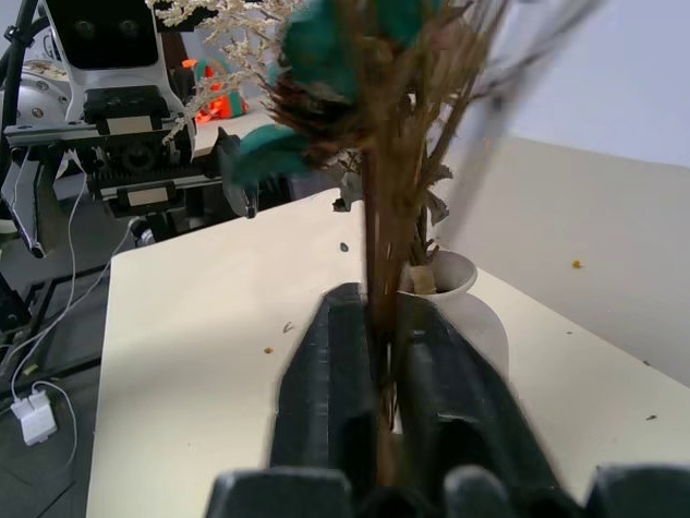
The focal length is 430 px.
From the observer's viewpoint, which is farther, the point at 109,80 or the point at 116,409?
the point at 116,409

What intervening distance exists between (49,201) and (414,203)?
0.167 meters

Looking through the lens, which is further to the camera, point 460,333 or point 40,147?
point 40,147

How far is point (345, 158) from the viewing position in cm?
8.5

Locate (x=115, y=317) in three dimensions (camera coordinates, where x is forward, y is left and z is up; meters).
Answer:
(0.508, 0.275, -0.071)

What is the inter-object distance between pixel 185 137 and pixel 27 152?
70 mm

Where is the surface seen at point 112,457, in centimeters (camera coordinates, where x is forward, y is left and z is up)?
(32.6, 17.9, -15.3)

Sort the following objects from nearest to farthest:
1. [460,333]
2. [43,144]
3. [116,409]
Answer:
[460,333], [43,144], [116,409]

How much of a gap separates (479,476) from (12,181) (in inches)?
7.92

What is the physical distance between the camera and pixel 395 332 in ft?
0.261

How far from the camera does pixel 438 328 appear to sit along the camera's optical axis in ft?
0.249

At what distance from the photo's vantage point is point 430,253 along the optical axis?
24.3 centimetres

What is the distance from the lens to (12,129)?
0.562 ft

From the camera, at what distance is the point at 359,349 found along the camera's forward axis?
0.070 m

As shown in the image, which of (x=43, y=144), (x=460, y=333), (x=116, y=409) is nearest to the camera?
(x=460, y=333)

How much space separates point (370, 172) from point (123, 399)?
39.1 cm

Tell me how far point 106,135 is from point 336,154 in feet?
0.541

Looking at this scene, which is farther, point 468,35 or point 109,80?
point 109,80

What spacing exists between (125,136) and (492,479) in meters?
0.212

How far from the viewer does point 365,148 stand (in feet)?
0.257

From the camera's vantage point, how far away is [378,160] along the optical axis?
0.256 feet

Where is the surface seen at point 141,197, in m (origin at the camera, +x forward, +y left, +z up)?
(0.217, 0.104, 0.031)

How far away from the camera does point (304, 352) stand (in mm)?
70
